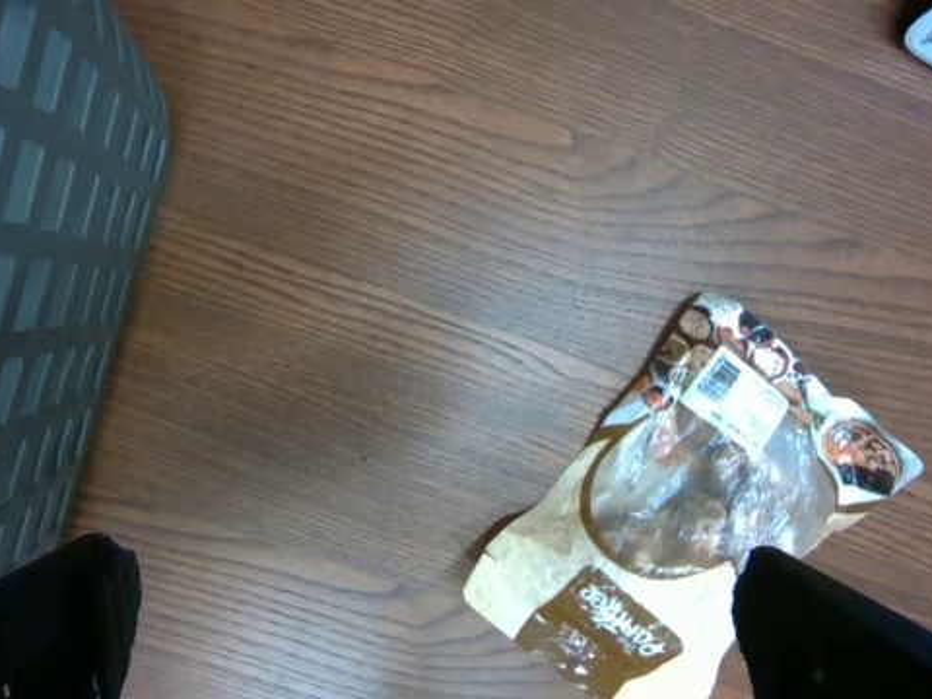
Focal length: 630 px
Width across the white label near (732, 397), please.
approximately 0.050 m
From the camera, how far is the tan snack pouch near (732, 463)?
approximately 0.344 m
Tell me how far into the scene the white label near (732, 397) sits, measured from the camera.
approximately 0.347 m
